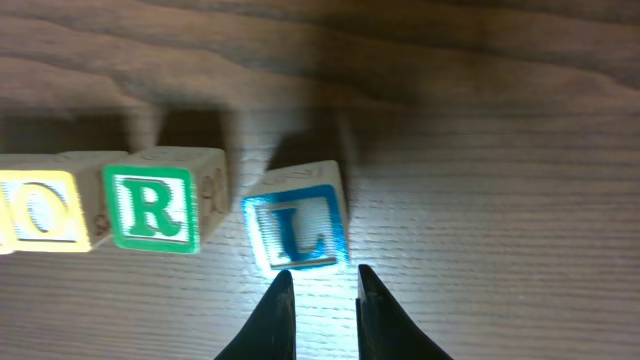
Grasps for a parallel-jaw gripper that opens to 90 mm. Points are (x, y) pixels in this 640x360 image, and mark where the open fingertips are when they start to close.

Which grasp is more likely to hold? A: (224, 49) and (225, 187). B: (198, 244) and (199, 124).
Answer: B

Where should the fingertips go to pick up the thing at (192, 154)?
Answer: [[185, 266], [188, 94]]

